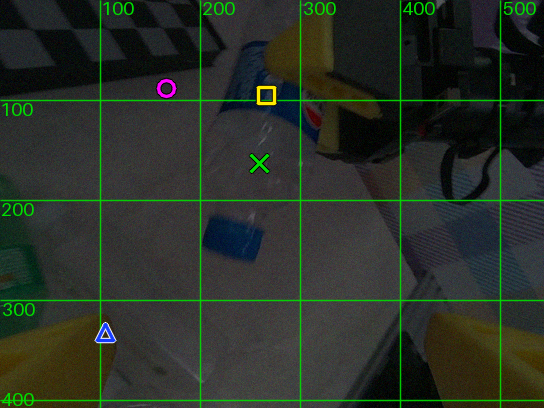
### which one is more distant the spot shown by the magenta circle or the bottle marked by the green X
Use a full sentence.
Seen from the camera, of the spot shown by the magenta circle and the bottle marked by the green X the further one is the spot shown by the magenta circle.

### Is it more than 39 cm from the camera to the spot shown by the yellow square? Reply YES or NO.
NO.

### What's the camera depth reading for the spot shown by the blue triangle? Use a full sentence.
The distance between the lens and the spot shown by the blue triangle is 8.9 cm.

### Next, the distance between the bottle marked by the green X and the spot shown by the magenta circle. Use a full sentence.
A straight line from the bottle marked by the green X to the spot shown by the magenta circle would be 34.5 cm long.

